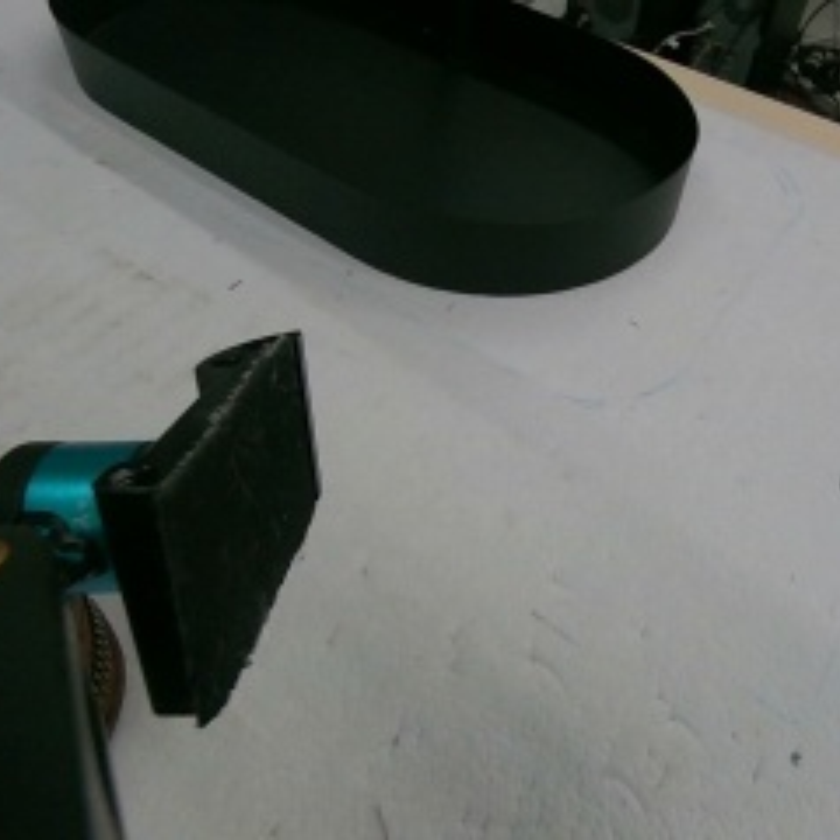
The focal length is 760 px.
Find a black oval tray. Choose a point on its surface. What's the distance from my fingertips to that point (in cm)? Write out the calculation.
Where the fingertips would meet: at (580, 463), depth ≈ 11.2 cm
Black oval tray: at (446, 131), depth ≈ 32.5 cm
Forward = object depth − fingertip depth = 32.5 − 11.2 = 21.3 cm
Right of the fingertips ≈ -4.0 cm
Down from the fingertips ≈ -13.0 cm
Total distance = √(forward² + right² + down²) = √(21.3² + (-4.0)² + (-13.0)²) = 25.3 cm
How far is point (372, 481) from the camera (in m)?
0.204
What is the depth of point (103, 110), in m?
0.315
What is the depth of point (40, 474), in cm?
8.2
